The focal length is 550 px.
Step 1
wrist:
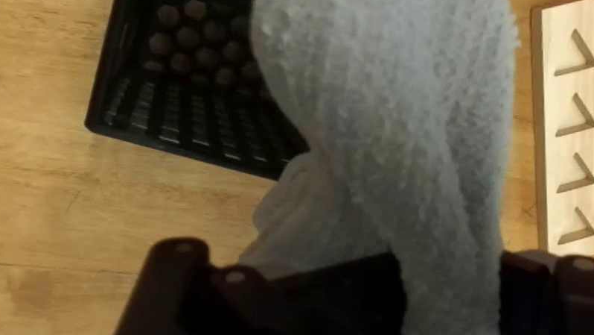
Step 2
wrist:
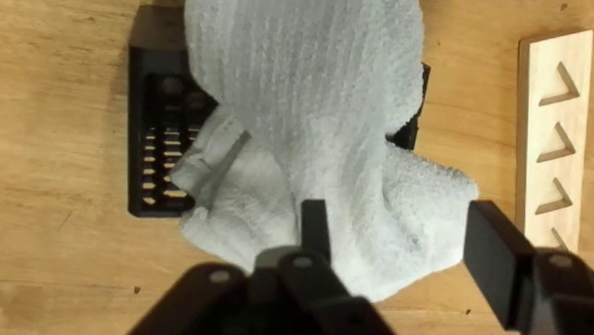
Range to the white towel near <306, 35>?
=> roughly 20.5 centimeters
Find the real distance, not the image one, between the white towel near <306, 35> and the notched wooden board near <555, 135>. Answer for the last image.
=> roughly 31.4 centimeters
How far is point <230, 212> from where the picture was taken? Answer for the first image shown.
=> roughly 40.2 centimeters
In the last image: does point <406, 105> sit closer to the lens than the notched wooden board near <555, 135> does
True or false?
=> true
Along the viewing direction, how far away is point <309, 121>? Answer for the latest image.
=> roughly 20.9 centimeters
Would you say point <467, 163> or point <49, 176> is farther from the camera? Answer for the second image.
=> point <467, 163>
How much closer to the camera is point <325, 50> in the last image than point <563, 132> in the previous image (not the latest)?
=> 21.9 centimeters
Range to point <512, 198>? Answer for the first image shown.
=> roughly 44.8 centimeters
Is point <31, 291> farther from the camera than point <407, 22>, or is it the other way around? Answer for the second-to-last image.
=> point <31, 291>
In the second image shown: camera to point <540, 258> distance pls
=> roughly 12.9 centimeters
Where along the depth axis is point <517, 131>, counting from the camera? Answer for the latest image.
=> roughly 43.5 centimeters
